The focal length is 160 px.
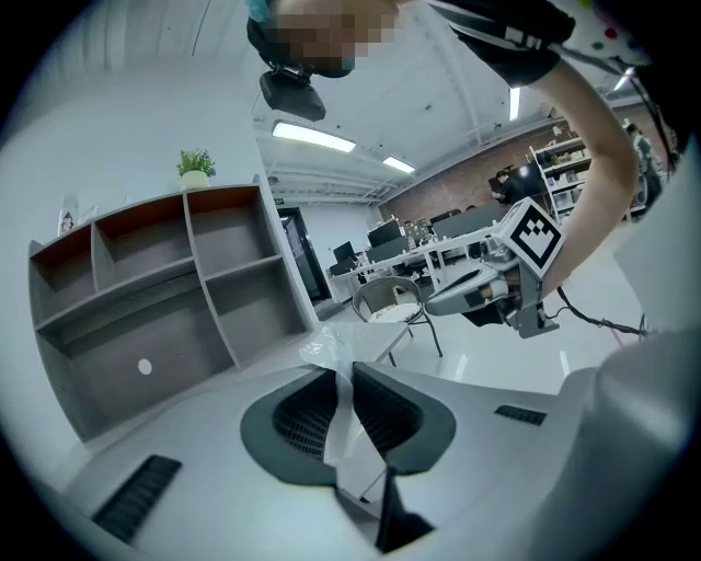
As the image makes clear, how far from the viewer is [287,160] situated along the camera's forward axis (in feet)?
7.53

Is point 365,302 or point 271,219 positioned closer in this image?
point 271,219

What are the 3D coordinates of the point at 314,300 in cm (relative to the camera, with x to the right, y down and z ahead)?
(-88.1, 52.2, 411.3)

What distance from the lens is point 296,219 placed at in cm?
383.7

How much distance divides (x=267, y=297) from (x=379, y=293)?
1062mm

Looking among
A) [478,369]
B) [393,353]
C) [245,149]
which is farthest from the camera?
[393,353]

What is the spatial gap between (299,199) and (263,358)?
390.4 centimetres

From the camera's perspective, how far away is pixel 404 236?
232.8 cm

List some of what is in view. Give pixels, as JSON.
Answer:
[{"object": "wrapper", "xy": [328, 352]}]

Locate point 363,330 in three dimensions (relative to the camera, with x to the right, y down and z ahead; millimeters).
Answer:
(34, 126, 405)

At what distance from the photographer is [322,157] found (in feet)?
8.40

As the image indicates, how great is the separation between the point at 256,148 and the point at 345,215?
4.12m

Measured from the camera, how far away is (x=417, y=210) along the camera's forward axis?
4.77 m

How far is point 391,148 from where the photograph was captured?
9.634 ft

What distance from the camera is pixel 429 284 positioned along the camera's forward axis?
2.28 meters

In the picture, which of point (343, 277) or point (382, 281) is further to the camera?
point (343, 277)

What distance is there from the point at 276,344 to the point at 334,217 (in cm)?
428.4

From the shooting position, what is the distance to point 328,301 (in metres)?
4.03
